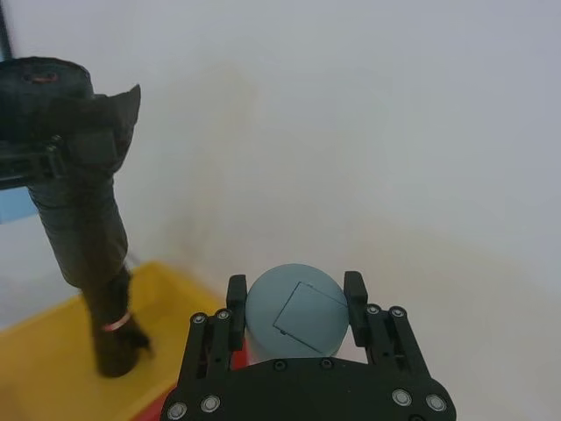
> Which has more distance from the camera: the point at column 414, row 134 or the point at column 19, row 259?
the point at column 19, row 259
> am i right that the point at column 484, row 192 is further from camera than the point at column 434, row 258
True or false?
false
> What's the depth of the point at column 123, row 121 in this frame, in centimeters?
19.2 cm
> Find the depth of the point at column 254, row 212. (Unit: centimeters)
35.3 cm
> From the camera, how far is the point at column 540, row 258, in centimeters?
20.4 cm
